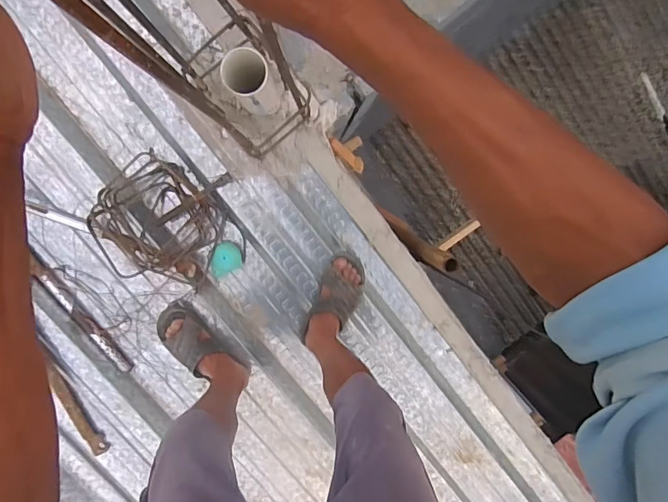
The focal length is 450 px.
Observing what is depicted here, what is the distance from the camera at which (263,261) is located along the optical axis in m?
1.195

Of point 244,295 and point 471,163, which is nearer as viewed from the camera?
point 471,163

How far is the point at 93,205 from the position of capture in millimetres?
1086

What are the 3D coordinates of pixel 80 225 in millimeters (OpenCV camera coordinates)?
(-618, -62, 1103)

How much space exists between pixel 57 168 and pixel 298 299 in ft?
2.180

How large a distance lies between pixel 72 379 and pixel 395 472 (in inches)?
36.85

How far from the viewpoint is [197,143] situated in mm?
1088

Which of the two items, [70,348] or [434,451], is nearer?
[70,348]

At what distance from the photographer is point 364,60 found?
0.761 feet

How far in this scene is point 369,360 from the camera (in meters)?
1.193

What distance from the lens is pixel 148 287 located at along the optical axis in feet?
3.698

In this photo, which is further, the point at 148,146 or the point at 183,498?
the point at 148,146

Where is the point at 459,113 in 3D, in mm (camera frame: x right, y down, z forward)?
(63, -69, 229)

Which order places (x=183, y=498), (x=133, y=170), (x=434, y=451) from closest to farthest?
(x=183, y=498) → (x=133, y=170) → (x=434, y=451)

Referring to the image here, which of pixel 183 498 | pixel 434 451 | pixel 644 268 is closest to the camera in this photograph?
pixel 644 268

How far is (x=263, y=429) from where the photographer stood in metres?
1.205

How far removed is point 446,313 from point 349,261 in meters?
0.322

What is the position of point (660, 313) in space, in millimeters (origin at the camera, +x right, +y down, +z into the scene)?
(157, 30, 217)

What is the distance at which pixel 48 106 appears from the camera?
1077mm

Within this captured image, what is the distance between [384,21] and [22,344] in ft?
0.768

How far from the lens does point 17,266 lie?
8.37 inches

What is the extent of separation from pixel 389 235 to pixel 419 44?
0.989 metres

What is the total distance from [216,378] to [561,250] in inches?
37.88
